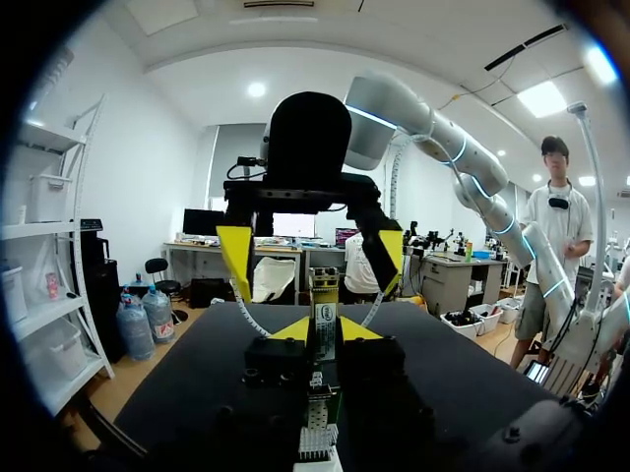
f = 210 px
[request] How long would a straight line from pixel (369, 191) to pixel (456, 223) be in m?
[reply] 3.77
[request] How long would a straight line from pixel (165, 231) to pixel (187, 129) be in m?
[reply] 1.51
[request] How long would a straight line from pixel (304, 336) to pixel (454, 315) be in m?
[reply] 2.07
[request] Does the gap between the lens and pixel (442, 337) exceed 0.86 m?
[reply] No
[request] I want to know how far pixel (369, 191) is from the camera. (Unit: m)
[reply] 0.18
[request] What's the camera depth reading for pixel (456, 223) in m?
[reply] 3.15
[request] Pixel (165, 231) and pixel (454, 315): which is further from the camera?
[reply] pixel (165, 231)
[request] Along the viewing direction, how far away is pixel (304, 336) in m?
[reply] 0.09
